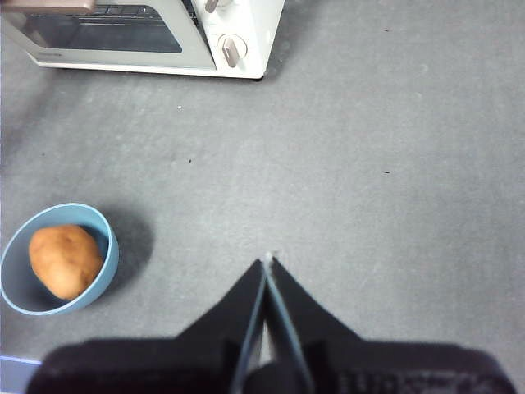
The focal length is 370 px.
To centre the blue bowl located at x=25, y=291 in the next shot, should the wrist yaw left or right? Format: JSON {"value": "left"}
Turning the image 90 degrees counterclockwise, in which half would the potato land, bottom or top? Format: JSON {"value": "bottom"}
